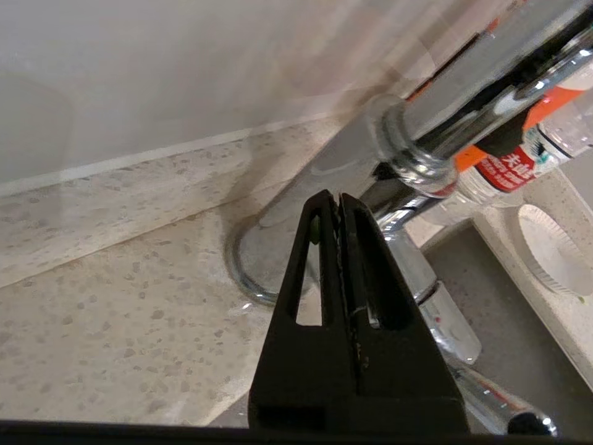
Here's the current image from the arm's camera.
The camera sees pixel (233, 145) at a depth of 7.4 inches.
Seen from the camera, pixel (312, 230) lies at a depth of 4.9 inches.
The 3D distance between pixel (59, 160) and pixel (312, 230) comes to 3.3 inches.
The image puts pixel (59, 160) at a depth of 5.0 inches.
